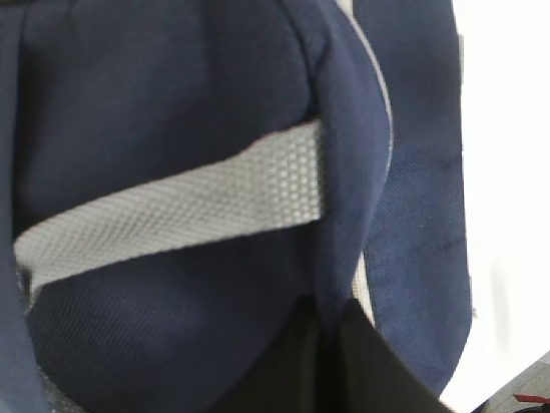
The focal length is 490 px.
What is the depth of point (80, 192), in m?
0.12
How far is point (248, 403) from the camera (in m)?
0.07
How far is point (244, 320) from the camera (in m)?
0.14
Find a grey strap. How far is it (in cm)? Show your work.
Position in the image: (179, 215)
Edges: (19, 263), (319, 169)
Apparent size = √((319 − 19)² + (263 − 169)²) = 314 px
True size ≈ 7.3 cm
Distance from the camera = focal length × true size / apparent size = 490 × 7.3 / 314 = 11.4 cm
